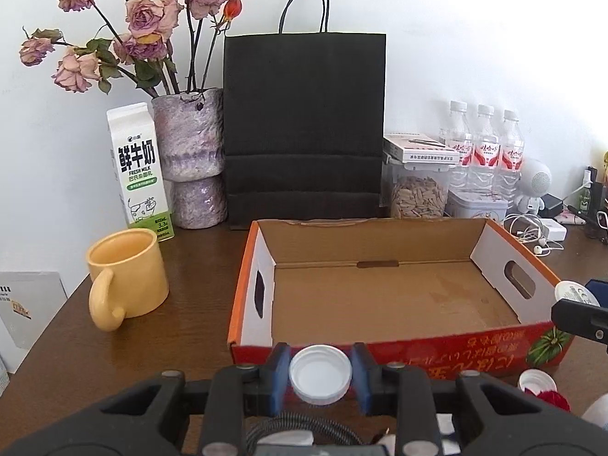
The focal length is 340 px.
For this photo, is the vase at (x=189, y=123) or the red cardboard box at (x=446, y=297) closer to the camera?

the red cardboard box

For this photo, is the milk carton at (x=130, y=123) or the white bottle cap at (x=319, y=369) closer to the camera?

the white bottle cap

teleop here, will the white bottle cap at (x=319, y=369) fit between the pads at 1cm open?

no

